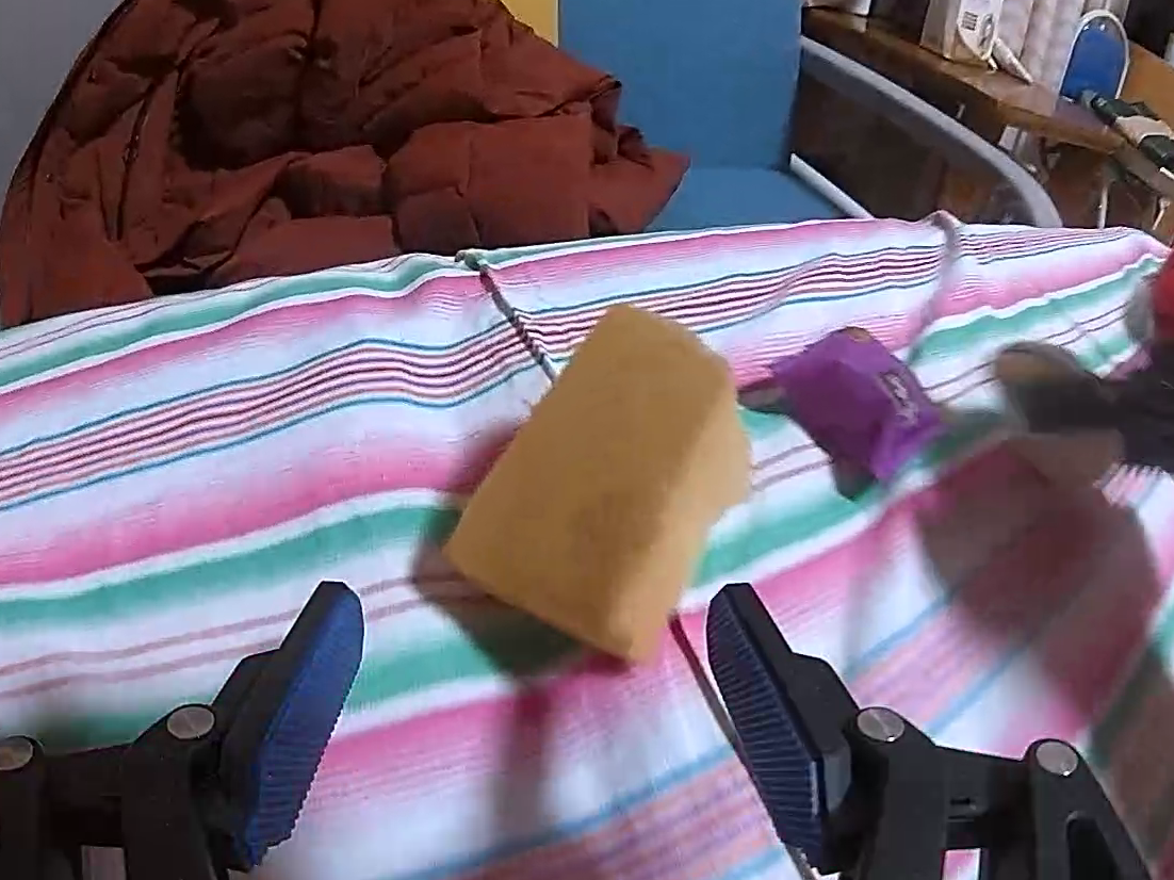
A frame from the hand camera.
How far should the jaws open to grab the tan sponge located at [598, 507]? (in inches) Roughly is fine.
2

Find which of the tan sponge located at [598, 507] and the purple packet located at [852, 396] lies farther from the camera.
purple packet

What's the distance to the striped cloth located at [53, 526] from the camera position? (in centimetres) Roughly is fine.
18

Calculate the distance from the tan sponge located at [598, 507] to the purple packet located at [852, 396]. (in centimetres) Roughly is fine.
12

